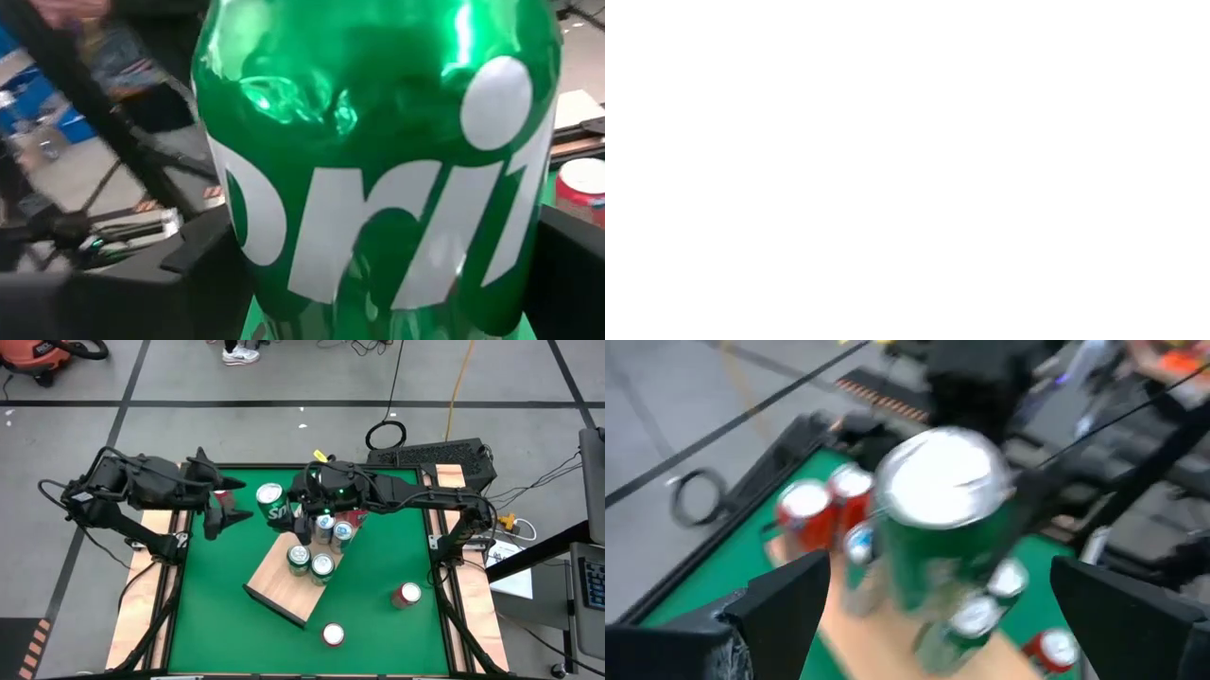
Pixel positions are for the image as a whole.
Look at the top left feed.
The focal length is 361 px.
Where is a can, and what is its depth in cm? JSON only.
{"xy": [374, 138], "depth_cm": 5.2}
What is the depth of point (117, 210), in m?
2.244
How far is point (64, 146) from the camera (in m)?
3.157
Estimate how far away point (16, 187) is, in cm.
55.6
